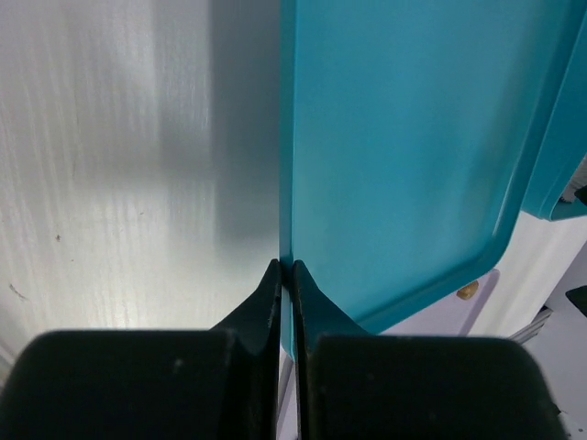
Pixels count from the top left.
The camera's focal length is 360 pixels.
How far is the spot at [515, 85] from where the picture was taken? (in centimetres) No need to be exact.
The camera is 22 centimetres from the spot at [515, 85].
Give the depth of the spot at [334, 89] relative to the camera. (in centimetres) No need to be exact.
The camera is 14 centimetres from the spot at [334, 89].
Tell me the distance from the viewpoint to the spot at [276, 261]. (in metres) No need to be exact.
Its depth is about 0.14 metres.
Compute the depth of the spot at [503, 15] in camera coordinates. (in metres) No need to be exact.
Somewhere near 0.19 metres.
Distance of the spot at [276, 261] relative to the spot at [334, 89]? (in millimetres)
Around 71 millimetres.
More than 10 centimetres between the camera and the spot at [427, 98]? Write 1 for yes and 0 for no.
1
